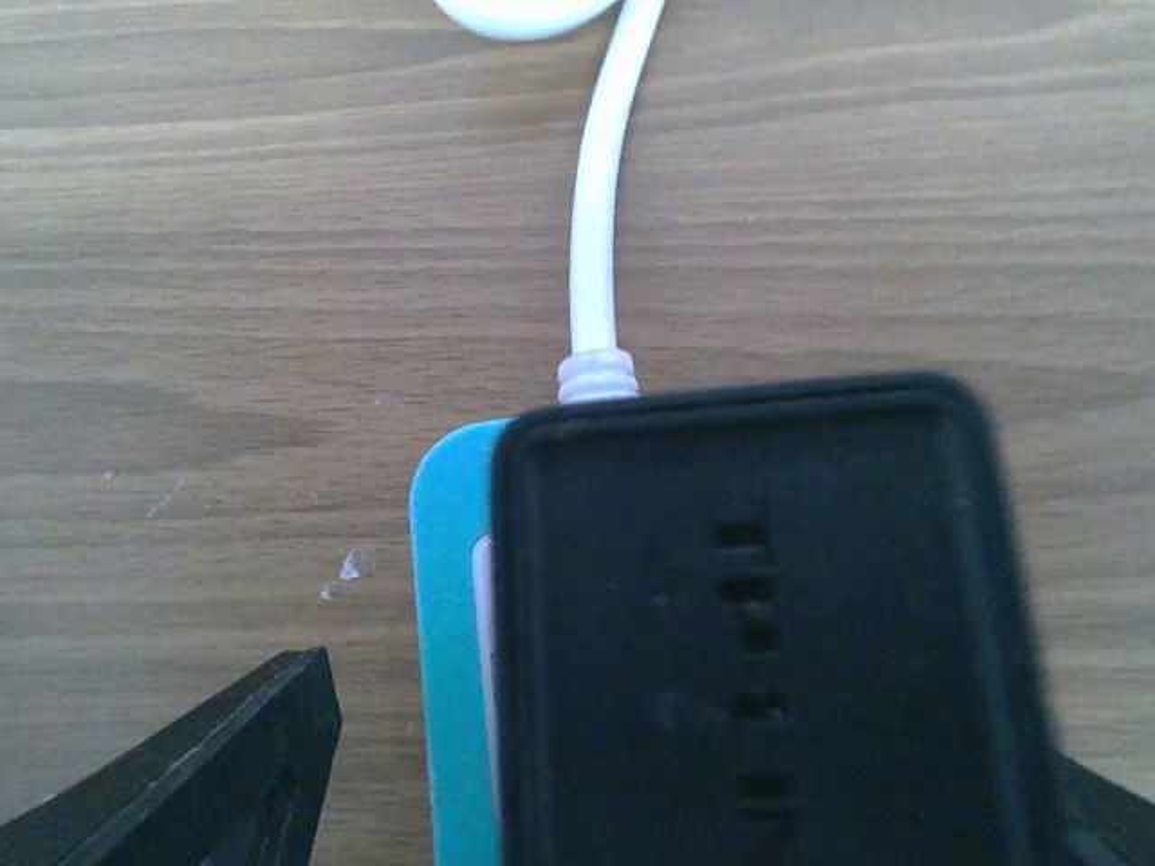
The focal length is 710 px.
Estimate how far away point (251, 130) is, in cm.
13.8
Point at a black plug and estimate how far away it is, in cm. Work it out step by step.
Position in the image: (767, 648)
Endpoints: (497, 636), (1028, 618)
Size in pixels = √((1028 - 497)² + (636 - 618)²) = 531 px
Actual size ≈ 2.6 cm
Depth = focal length · actual size / size in pixels = 710 · 2.6 / 531 = 3.5 cm
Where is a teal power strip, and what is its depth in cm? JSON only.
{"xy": [452, 486], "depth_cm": 8.6}
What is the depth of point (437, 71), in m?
0.137
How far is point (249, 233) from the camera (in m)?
0.133
